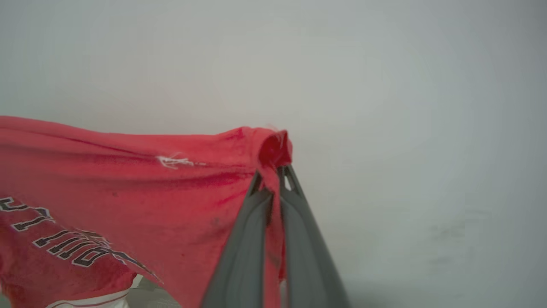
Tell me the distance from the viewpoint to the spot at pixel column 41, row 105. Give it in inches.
13.1 in from the camera.
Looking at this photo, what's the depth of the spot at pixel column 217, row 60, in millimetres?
I'd estimate 282 mm.
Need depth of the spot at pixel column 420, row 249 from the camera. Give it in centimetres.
The spot at pixel column 420, row 249 sits about 41.2 cm away.
